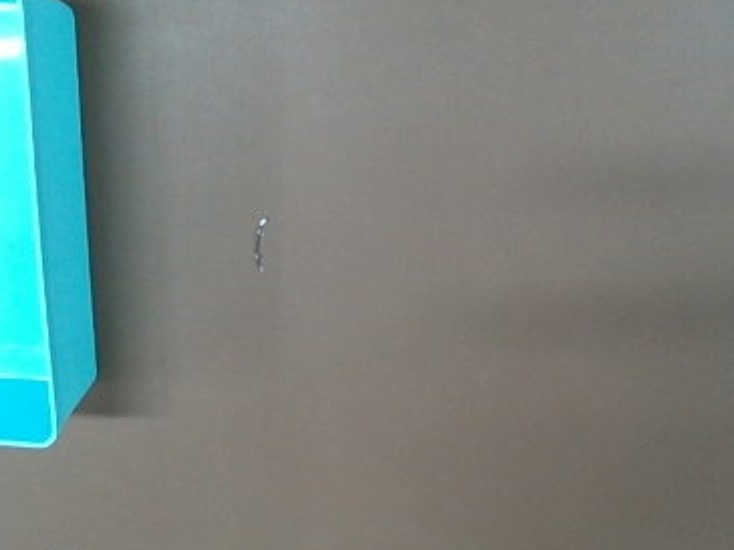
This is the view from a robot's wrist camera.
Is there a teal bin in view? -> yes
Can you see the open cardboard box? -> no
